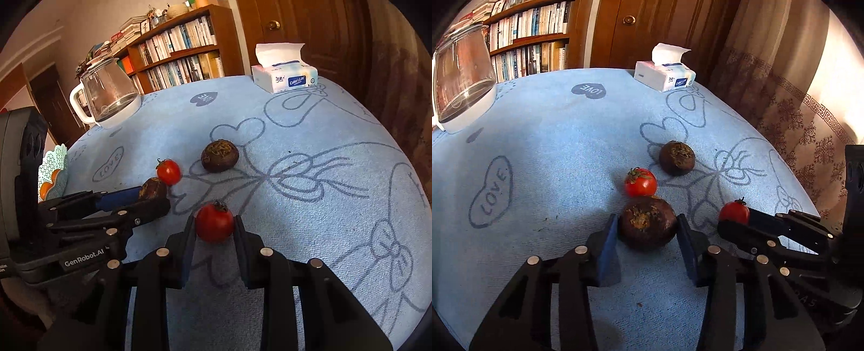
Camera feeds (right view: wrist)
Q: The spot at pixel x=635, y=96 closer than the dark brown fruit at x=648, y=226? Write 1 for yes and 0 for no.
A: 0
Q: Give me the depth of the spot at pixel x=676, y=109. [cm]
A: Its depth is about 26.8 cm.
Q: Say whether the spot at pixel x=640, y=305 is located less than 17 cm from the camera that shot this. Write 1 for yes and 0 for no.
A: 1
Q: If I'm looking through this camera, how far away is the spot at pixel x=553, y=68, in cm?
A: The depth is 68.5 cm.
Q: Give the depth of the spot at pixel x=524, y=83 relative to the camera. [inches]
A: It's roughly 9.7 in from the lens.
